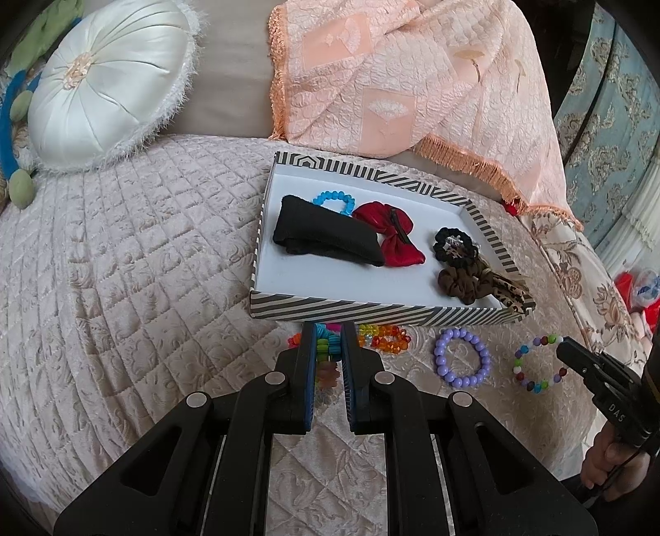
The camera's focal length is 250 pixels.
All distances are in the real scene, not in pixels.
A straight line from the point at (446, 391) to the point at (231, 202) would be 11.6 in long.
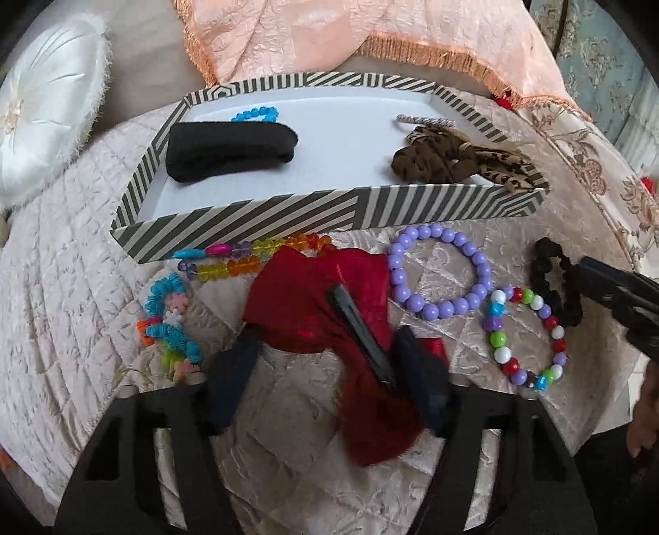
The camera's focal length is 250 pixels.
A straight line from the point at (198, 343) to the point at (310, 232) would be 3.4 in long.
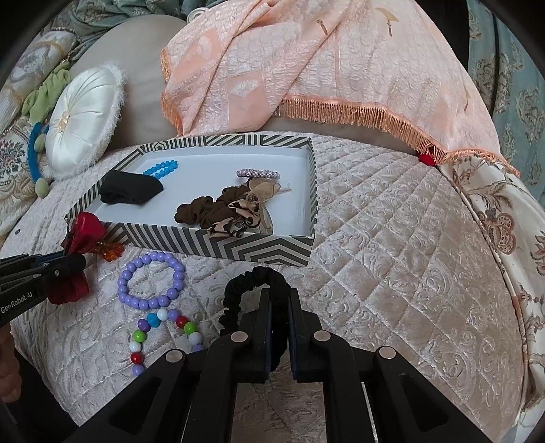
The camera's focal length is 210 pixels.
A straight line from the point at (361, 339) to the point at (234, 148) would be 12.6 in long.
